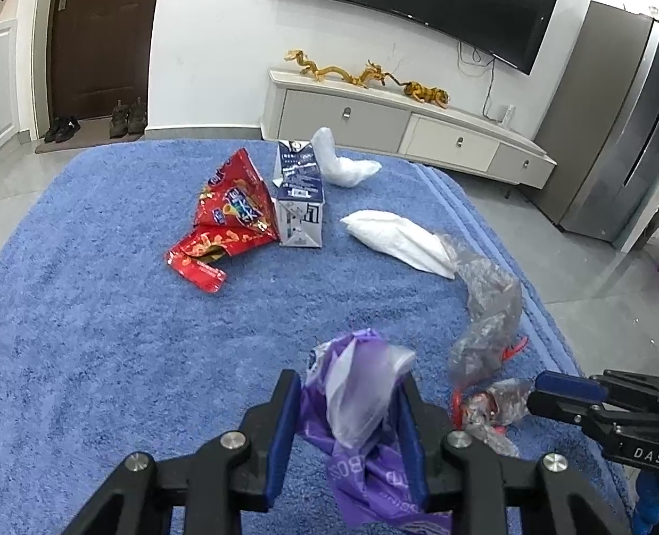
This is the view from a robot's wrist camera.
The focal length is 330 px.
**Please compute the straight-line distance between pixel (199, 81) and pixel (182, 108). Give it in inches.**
6.3 in

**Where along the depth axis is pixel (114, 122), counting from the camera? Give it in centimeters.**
144.7 cm

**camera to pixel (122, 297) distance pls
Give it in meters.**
0.214 m

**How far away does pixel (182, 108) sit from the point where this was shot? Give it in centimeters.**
137.4 cm

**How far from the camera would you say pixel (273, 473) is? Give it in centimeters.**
6.8 cm

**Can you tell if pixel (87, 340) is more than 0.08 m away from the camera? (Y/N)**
Y

